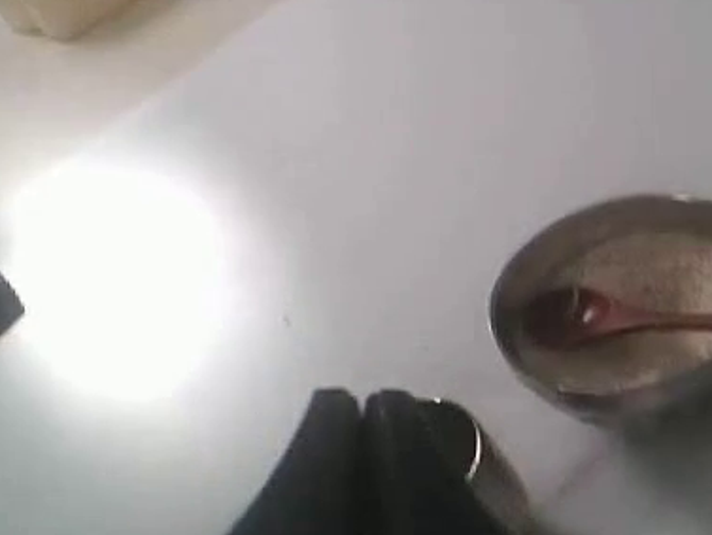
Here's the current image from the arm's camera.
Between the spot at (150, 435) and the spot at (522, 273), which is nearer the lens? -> spot at (522, 273)
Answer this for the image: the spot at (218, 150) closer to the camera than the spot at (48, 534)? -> no
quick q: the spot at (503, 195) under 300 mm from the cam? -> no
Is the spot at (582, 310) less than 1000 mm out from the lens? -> yes
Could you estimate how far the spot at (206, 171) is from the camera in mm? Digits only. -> 998
